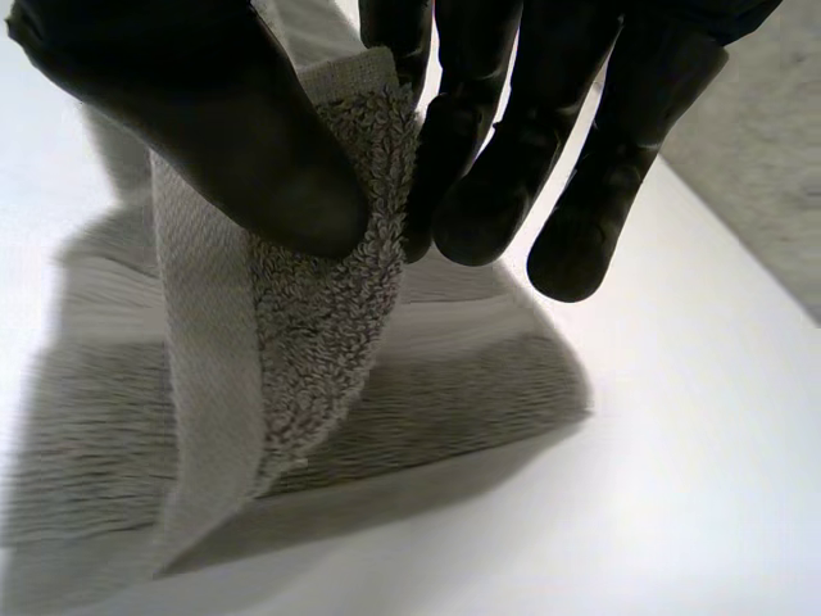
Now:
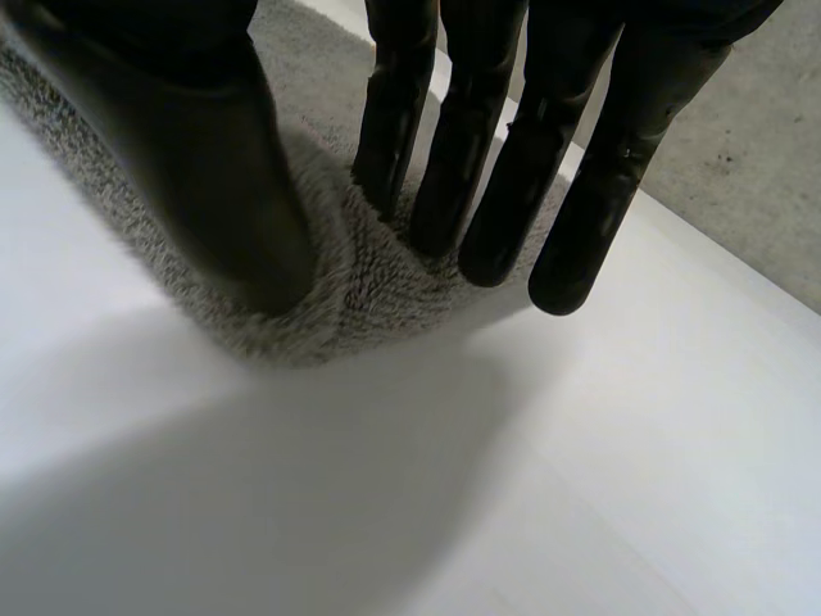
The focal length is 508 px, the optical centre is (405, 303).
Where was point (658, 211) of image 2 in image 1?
[714, 236]
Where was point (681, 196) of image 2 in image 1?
[751, 226]
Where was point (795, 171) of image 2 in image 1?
out of view
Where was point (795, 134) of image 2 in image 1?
out of view
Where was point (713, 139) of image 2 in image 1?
[800, 169]
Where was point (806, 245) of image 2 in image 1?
out of view
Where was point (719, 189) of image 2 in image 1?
[793, 225]
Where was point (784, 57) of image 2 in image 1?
out of view
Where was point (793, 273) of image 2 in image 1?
out of view
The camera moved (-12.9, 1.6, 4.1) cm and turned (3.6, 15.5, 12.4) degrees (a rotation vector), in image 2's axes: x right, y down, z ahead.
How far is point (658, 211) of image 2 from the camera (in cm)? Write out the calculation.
Match in image 1: (714, 236)
Lens distortion: small
Corrected for the turn = (714, 236) rotated by (-3.6, -15.5, -12.4) degrees = (533, 230)
Shift in x = 533 − 658 = -125 px
Pixels from centre = 533 − 405 = 128 px
Depth = (focal length × move right − pixels from centre × move ahead) / shift = (508 × (-12.9) − 128 × 4.1) / (-125) = (-6553.2 − 524.8) / (-125) = -7078 / (-125) = 56.6 cm
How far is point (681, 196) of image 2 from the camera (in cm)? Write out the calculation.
Match in image 1: (751, 226)
Lens distortion: small
Corrected for the turn = (751, 226) rotated by (-3.6, -15.5, -12.4) degrees = (559, 217)
Shift in x = 559 − 681 = -122 px
Pixels from centre = 559 − 405 = 154 px
Depth = (focal length × move right − pixels from centre × move ahead) / shift = (508 × (-12.9) − 154 × 4.1) / (-122) = (-6553.2 − 631.4) / (-122) = -7184.6 / (-122) = 58.9 cm
